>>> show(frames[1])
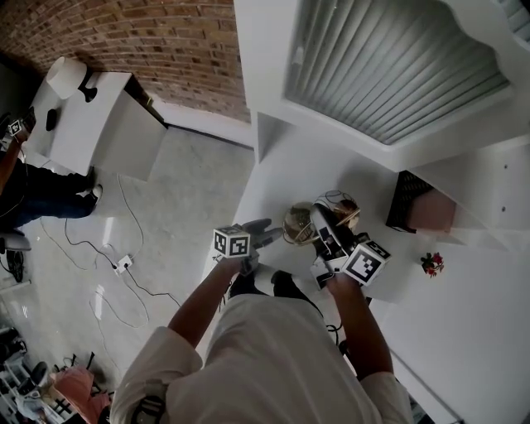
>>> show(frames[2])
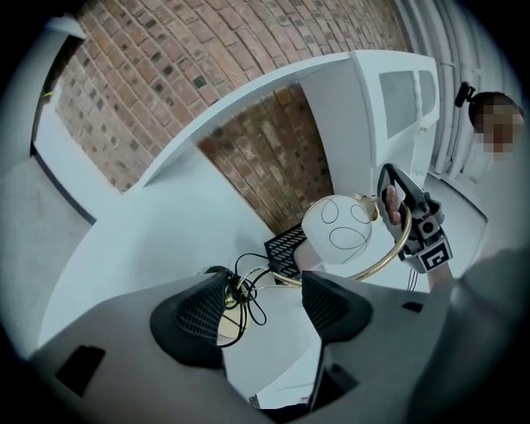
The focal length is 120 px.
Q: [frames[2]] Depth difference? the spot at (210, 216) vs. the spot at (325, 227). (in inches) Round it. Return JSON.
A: {"estimate_in": 9}
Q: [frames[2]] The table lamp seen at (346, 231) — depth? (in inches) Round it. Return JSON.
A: {"estimate_in": 6}
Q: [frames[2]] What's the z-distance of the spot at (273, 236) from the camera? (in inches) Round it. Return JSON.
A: {"estimate_in": 29}
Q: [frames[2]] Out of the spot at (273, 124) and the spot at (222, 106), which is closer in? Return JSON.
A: {"estimate": "spot at (222, 106)"}
